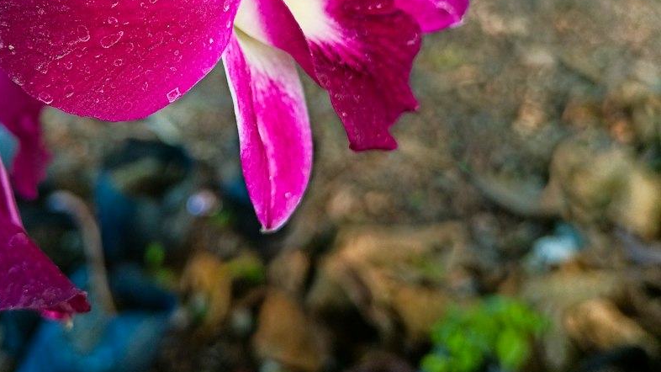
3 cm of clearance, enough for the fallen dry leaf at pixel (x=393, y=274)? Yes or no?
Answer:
No.
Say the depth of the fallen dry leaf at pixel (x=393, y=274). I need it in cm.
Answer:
I'd say 85.3 cm.
